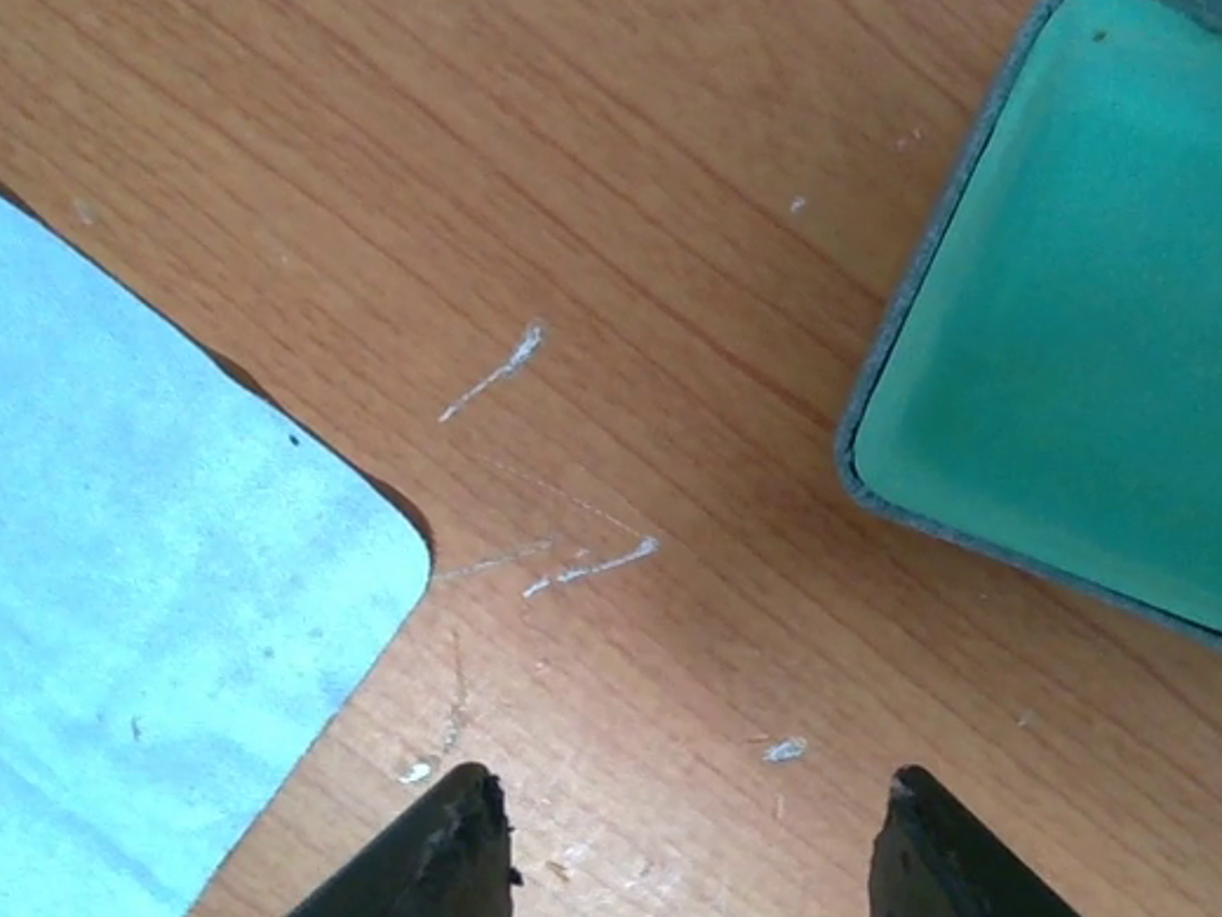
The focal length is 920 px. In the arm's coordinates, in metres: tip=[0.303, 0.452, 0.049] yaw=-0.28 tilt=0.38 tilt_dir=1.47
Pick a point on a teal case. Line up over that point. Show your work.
Teal case: pixel (1143, 386)
Where the gripper would land: (709, 689)
Offset right in the picture ≈ 0.057 m
Offset up in the picture ≈ 0.042 m
Picture right, in the arm's axes = (cos(yaw), sin(yaw)) = (cos(-0.28), sin(-0.28)) = (0.961, -0.276)
Picture up, in the arm's axes = (-sin(yaw), cos(yaw)) = (0.276, 0.961)
Move = offset right · picture right + offset up · picture up = 0.057 · (0.961, -0.276) + 0.042 · (0.276, 0.961) = (0.066, 0.025) m
Goal = tip + move = (0.303, 0.452) + (0.066, 0.025) = (0.369, 0.477) m
Length of the move = √(0.066² + 0.025²) = 0.071 m
Lined up before the move (within 0.02 m)? 0.071 ≥ 0.02, so no
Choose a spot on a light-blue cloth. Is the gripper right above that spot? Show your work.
Light-blue cloth: pixel (168, 584)
Where the gripper would land: (709, 689)
Offset right in the picture ≈ -0.079 m
Offset up in the picture ≈ 0.014 m
Picture right, in the arm's axes = (cos(yaw), sin(yaw)) = (cos(-0.28), sin(-0.28)) = (0.961, -0.276)
Picture up, in the arm's axes = (-sin(yaw), cos(yaw)) = (0.276, 0.961)
Move = offset right · picture right + offset up · picture up = -0.079 · (0.961, -0.276) + 0.014 · (0.276, 0.961) = (-0.072, 0.035) m
Goal = tip + move = (0.303, 0.452) + (-0.072, 0.035) = (0.231, 0.487) m
Length of the move = √((-0.072)² + 0.035²) = 0.080 m
Lined up (within 0.02 m)? 0.080 ≥ 0.02, so no
